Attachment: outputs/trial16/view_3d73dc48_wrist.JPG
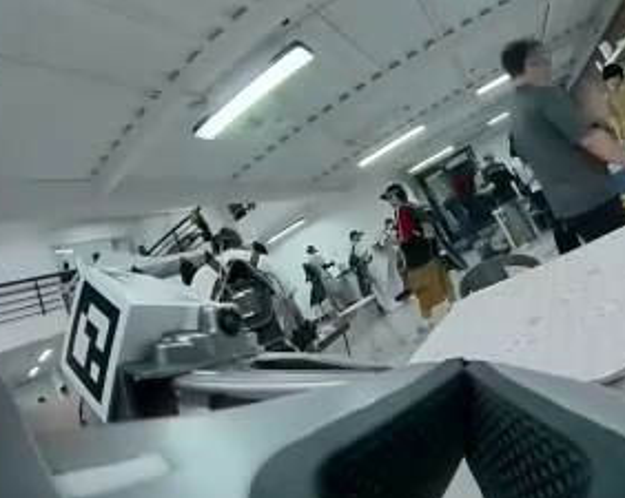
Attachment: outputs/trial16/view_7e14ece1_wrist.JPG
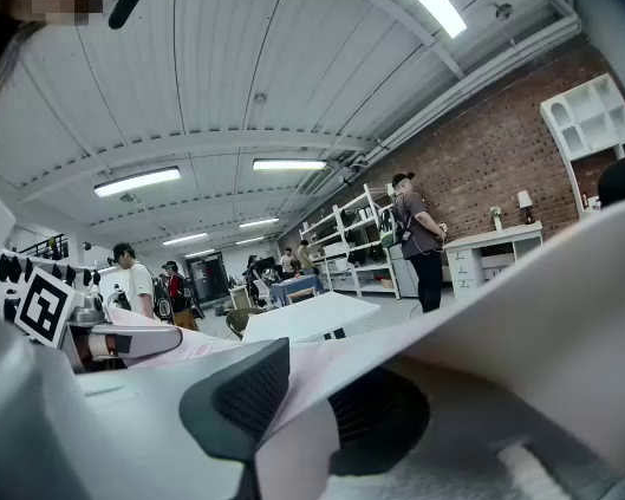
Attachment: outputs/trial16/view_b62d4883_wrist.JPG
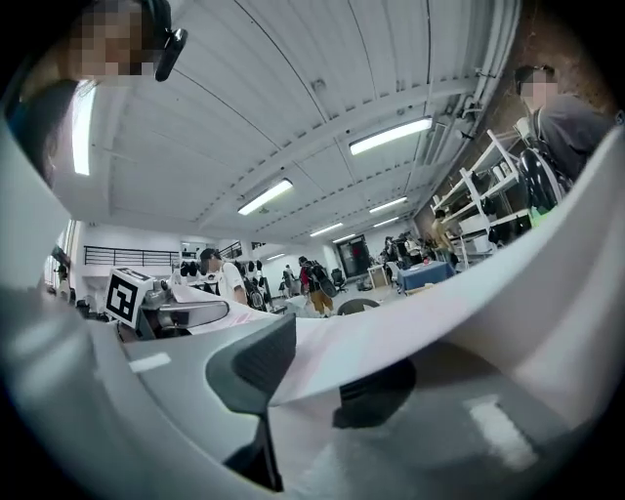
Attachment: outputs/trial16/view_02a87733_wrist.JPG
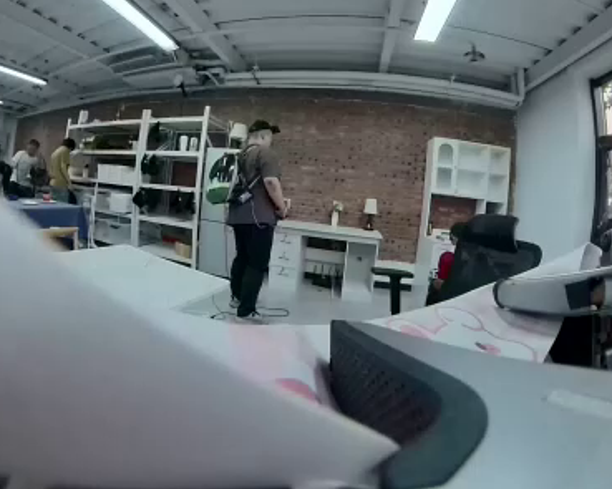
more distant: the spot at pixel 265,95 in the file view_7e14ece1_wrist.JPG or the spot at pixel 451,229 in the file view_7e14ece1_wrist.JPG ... the spot at pixel 451,229 in the file view_7e14ece1_wrist.JPG
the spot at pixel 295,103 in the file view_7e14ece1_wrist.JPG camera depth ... 182 cm
